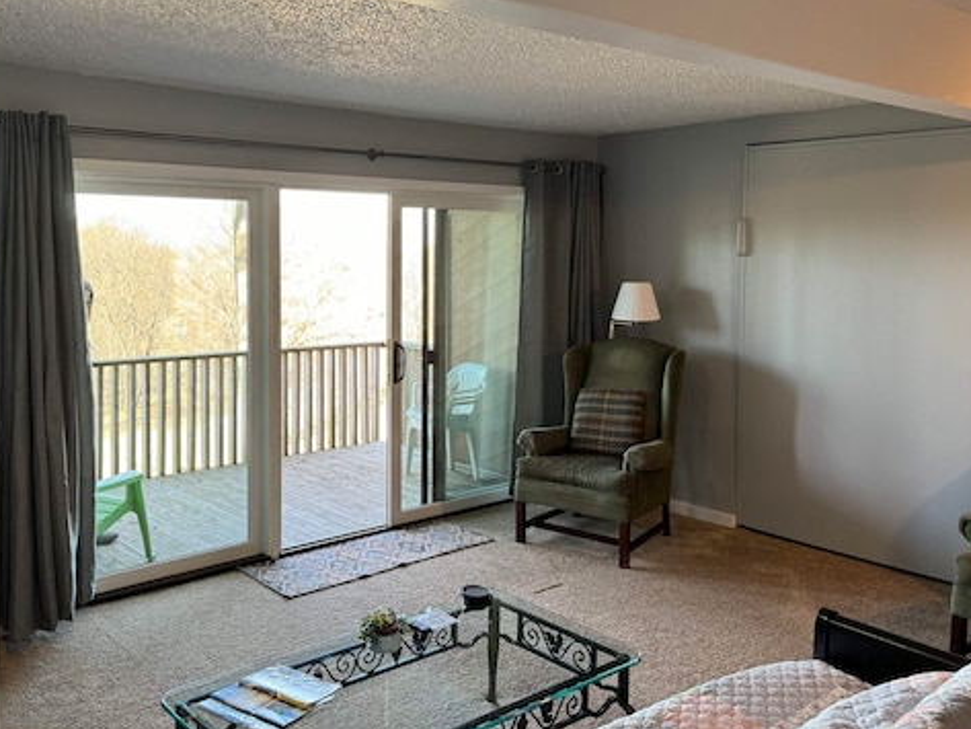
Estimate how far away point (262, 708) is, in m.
2.40
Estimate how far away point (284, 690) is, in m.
2.50
